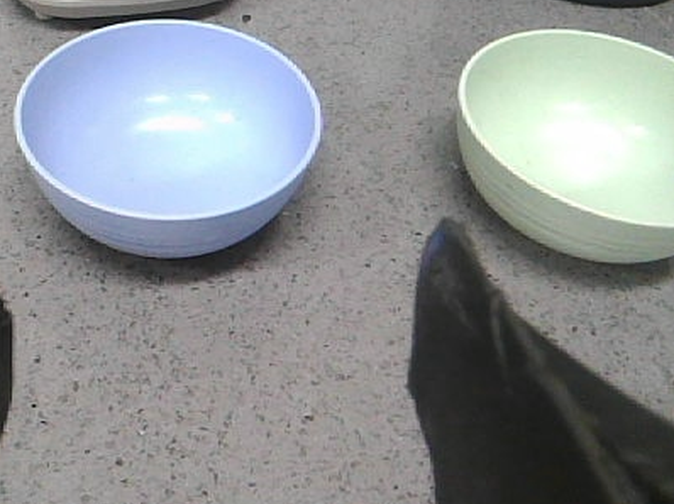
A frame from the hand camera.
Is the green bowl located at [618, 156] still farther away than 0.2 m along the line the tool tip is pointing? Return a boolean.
True
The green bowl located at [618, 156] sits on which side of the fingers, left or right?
Right
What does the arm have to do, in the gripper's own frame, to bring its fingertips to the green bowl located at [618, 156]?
Right: 0.202 m, then down: 0.084 m, then forward: 0.298 m
